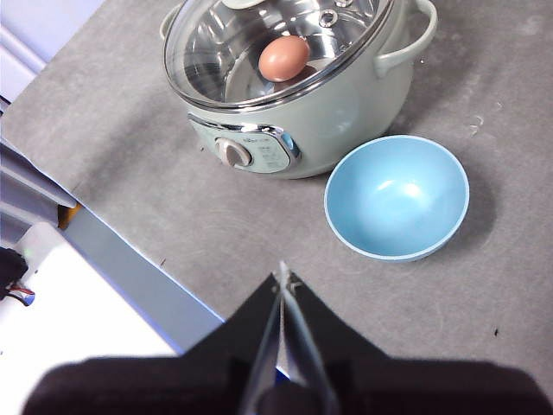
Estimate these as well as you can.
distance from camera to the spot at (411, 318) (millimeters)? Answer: approx. 337 millimeters
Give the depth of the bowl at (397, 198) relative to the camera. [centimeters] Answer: approx. 37.8 centimeters
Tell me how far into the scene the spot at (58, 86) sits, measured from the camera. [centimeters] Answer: approx. 71.2 centimeters
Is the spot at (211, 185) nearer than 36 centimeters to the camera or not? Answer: no
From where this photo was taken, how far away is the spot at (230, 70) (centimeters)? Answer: approx. 46.6 centimeters
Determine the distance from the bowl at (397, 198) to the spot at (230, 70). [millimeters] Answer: approx. 249 millimeters
